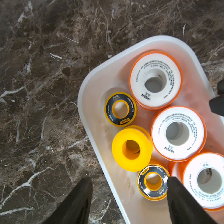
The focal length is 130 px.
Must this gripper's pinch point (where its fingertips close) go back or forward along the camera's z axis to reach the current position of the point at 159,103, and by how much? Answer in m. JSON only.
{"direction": "forward", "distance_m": 0.070}

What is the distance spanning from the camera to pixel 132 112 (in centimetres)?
20.3

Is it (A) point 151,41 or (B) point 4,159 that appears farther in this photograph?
(B) point 4,159

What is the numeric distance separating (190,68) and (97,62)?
0.513 feet

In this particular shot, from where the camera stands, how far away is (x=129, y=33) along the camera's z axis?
0.223 m

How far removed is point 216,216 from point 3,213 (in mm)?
385

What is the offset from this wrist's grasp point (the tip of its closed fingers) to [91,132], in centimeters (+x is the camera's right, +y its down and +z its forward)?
(-3.9, -2.4, 7.6)

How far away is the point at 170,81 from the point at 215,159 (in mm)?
112

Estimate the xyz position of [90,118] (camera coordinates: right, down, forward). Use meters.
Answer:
(-0.029, 0.009, 0.180)

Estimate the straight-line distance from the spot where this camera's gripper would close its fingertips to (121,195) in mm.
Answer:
96

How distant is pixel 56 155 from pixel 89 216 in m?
0.125

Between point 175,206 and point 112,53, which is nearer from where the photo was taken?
point 175,206

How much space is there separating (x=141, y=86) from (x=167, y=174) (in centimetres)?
13.7

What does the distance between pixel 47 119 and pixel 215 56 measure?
1.048 ft

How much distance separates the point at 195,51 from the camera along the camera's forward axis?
7.78 inches

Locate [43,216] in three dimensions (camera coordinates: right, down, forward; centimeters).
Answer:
(-13.1, 19.1, 26.4)

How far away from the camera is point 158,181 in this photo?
0.200 meters

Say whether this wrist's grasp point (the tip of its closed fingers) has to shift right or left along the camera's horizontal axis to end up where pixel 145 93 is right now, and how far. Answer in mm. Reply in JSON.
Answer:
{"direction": "right", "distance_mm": 34}

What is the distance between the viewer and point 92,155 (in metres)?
0.241

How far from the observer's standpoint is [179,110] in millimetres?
155

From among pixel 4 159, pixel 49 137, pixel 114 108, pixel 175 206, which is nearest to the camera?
pixel 175 206

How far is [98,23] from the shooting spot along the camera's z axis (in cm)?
23.5

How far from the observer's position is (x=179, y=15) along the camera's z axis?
0.666 feet

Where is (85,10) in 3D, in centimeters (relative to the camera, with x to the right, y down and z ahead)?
(-4.8, -17.6, 24.1)

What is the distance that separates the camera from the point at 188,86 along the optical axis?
163 millimetres

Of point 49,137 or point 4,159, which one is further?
point 4,159

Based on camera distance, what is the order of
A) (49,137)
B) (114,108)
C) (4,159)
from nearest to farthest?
1. (114,108)
2. (49,137)
3. (4,159)
